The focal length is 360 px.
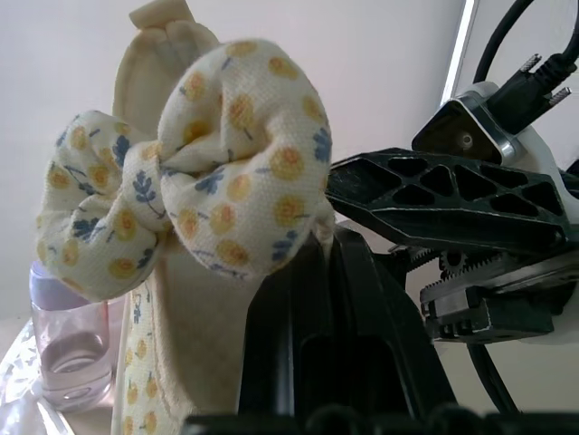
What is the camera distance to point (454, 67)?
75.2cm

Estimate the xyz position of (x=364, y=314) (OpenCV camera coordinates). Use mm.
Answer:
(13, 17, 63)

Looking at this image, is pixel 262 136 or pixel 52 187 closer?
pixel 262 136

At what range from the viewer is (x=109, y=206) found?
0.08m

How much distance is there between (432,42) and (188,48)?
0.80 metres

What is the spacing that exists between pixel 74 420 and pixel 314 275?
0.33m

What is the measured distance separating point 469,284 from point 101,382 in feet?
1.07

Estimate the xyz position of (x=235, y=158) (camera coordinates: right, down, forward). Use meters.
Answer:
(-0.010, -0.010, 0.063)

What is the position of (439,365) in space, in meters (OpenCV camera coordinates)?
(0.024, 0.024, 0.057)

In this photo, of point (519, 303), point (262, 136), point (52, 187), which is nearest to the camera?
point (262, 136)

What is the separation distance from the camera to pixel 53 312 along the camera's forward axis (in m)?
0.27

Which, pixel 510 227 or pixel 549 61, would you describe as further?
pixel 549 61

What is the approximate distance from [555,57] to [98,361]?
0.37m

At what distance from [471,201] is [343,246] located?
3.6cm

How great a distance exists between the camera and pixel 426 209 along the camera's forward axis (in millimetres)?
86

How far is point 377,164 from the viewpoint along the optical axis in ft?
0.30

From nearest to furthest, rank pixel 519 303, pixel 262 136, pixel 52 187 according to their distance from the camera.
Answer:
pixel 262 136 < pixel 52 187 < pixel 519 303

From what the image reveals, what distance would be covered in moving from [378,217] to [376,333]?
0.03 meters

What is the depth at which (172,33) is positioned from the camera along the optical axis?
0.11 m

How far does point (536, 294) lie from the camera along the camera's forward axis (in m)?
0.12

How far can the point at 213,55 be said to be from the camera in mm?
61

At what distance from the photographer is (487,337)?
11.9 centimetres
